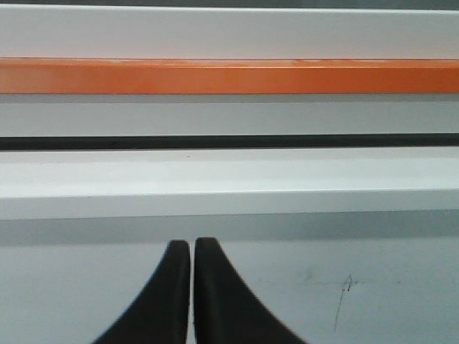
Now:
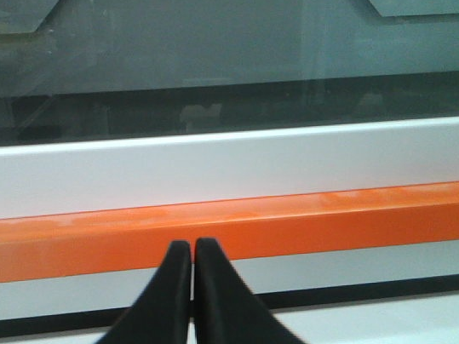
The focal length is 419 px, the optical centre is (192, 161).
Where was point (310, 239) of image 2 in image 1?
[282, 86]
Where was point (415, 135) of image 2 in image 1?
[362, 19]
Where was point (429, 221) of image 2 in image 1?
[366, 80]
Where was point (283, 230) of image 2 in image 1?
[264, 77]
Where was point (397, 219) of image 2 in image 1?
[344, 76]
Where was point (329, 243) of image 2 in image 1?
[296, 90]
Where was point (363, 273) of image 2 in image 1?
[321, 126]
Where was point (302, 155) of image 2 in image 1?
[282, 28]
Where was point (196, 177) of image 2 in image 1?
[207, 38]
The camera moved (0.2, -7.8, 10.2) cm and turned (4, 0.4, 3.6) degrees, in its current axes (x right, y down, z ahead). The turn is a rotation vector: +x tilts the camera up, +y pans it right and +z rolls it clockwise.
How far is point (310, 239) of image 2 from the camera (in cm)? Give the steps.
Match in image 1: (282, 86)
Lens distortion: small
With the camera's turn undone = (282, 86) rotated by (-4, -0.4, -3.6) degrees = (274, 111)
Shift in y = 111 − 239 = -128 px
Pixels from centre = 111 − 161 = -50 px
Depth = (focal length × move down − pixels from centre × move ahead) / shift = (419 × (-7.8) − (-50) × 10.2) / (-128) = (-3268.2 − (-510)) / (-128) = -2758.2 / (-128) = 21.5 cm
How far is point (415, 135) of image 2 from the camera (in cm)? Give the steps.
Match in image 1: (362, 19)
Lens distortion: small
With the camera's turn undone = (362, 19) rotated by (-4, -0.4, -3.6) degrees = (347, 41)
Shift in y = 41 − 135 = -94 px
Pixels from centre = 41 − 161 = -120 px
Depth = (focal length × move down − pixels from centre × move ahead) / shift = (419 × (-7.8) − (-120) × 10.2) / (-94) = (-3268.2 − (-1224)) / (-94) = -2044.2 / (-94) = 21.7 cm
